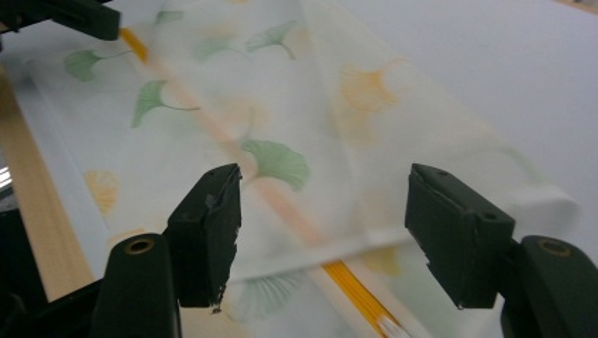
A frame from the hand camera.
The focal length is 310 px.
Between point <319, 97> and point <237, 42>, the lens is nearest to point <319, 97>.
From the viewpoint of this photo, point <498, 268> is 6.9 centimeters away.
The estimated depth of point <157, 54> from the camera is 30.3 centimeters.
Along the camera's viewing axis, point <162, 202> is 20.7 centimeters out.
Point <477, 190> lies at roughly 20.1 centimeters from the camera.
